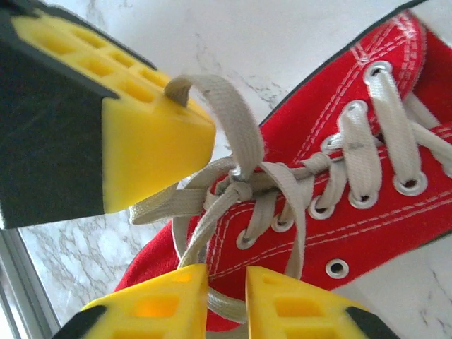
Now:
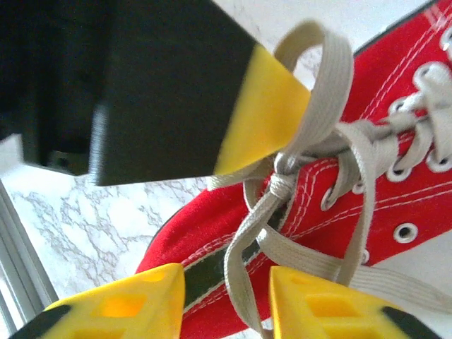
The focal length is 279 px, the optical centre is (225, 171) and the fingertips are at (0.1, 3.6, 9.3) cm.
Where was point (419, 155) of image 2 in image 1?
[334, 195]
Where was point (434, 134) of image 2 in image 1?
[348, 175]
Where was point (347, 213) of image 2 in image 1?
[276, 250]
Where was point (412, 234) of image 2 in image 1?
[343, 269]
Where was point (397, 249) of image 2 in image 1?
[332, 284]
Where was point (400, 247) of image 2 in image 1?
[334, 282]
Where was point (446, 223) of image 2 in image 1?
[374, 259]
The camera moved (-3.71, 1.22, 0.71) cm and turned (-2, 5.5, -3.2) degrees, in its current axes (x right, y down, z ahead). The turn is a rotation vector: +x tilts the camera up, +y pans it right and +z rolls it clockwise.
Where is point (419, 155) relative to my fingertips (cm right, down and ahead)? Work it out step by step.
In image 1: (334, 195)
Lens distortion: small
Without the rotation = (334, 195) rotated by (2, -5.5, 3.2) degrees = (303, 190)
Disparity in x = 303 - 419 = -116 px
Pixels from centre = 303 - 225 = 78 px
Depth = (focal length * move right - pixels from centre * move ahead) / disparity = (279 * (-3.71) - 78 * 0.71) / (-116) = (-1035.09 - 55.38) / (-116) = -1090.47 / (-116) = 9.4 cm
Right of the camera = (x - centre x) * depth / focal length = (419 - 225) * 9.4 / 279 = 6.5 cm
Down from the camera = (y - centre y) * depth / focal length = (155 - 171) * 9.4 / 279 = -0.5 cm
Offset = (right, down, depth) - fingertips = (6.5, -0.5, 9.4) - (0.1, 3.6, 9.3) = (6.4, -4.1, 0.1) cm
If I closed now, would that point be between the fingertips? no
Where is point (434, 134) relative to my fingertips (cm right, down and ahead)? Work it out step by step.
In image 1: (348, 175)
Lens distortion: small
Without the rotation = (348, 175) rotated by (2, -5.5, 3.2) degrees = (317, 171)
Disparity in x = 317 - 434 = -117 px
Pixels from centre = 317 - 225 = 92 px
Depth = (focal length * move right - pixels from centre * move ahead) / disparity = (279 * (-3.71) - 92 * 0.71) / (-117) = (-1035.09 - 65.32) / (-117) = -1100.41 / (-117) = 9.4 cm
Right of the camera = (x - centre x) * depth / focal length = (434 - 225) * 9.4 / 279 = 7.0 cm
Down from the camera = (y - centre y) * depth / focal length = (134 - 171) * 9.4 / 279 = -1.2 cm
Offset = (right, down, depth) - fingertips = (7.0, -1.2, 9.4) - (0.1, 3.6, 9.3) = (6.9, -4.8, 0.1) cm
If I closed now, would that point be between the fingertips? no
